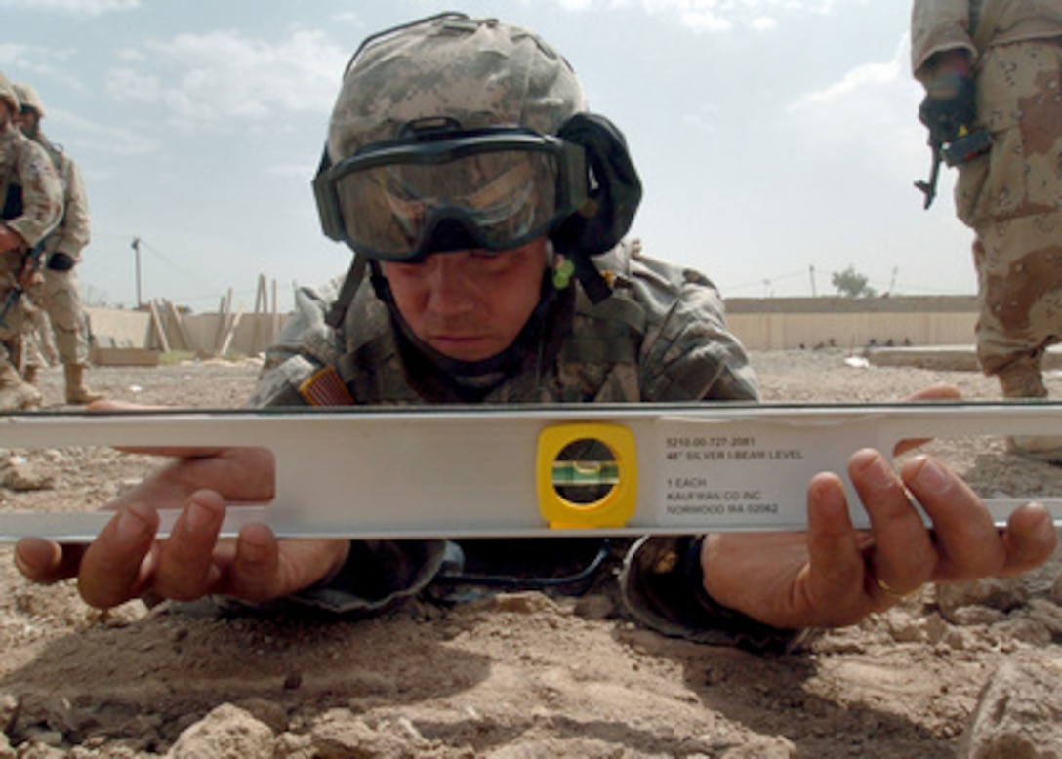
**Depth-wise, which is further back, the spot at (1004, 358) or the helmet camouflage cover located at (451, 82)?**
Measured from the camera, the farther of the spot at (1004, 358) and the helmet camouflage cover located at (451, 82) is the spot at (1004, 358).

**Depth-wise, which is further back, the combat helmet located at (467, 115) or the spot at (134, 536)?**
Measured from the camera, the farther of the combat helmet located at (467, 115) and the spot at (134, 536) is the combat helmet located at (467, 115).

**At what distance from the camera does the spot at (797, 466) appear in millimeters?**
The depth of the spot at (797, 466) is 933 mm.

